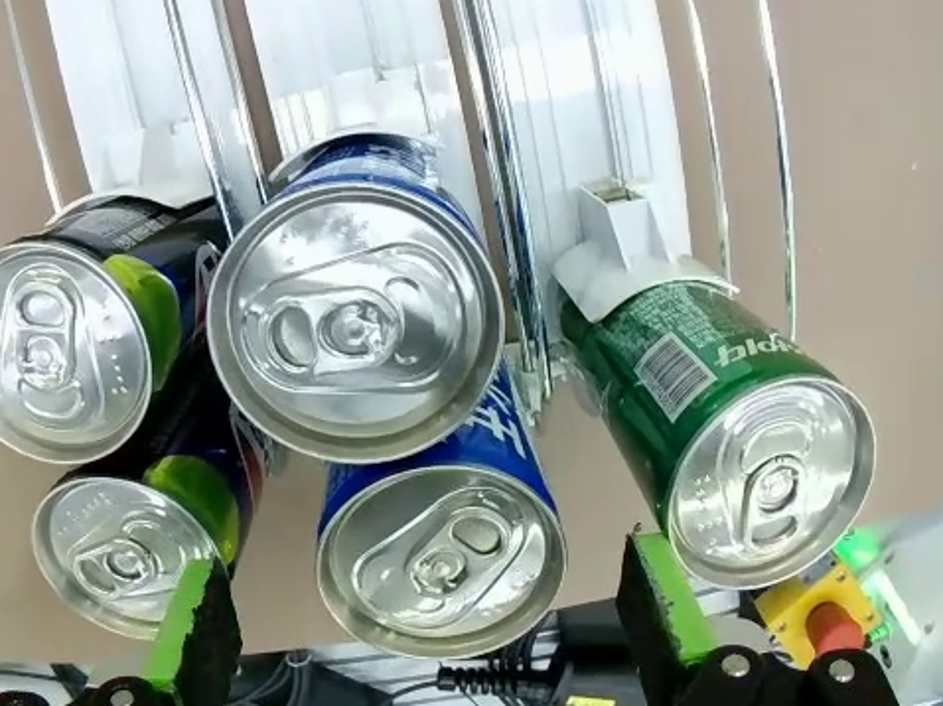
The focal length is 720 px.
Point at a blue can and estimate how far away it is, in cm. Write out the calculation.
Pixel: (440, 557)
Endpoints: (319, 569), (548, 488)
Apparent span = √((548 − 319)² + (569 − 488)²) = 243 px
Real span ≈ 4.9 cm
Depth = focal length × real span / apparent span = 720 × 4.9 / 243 = 14.5 cm
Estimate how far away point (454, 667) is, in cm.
50.5
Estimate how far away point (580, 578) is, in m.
0.316
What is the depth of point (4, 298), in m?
0.142
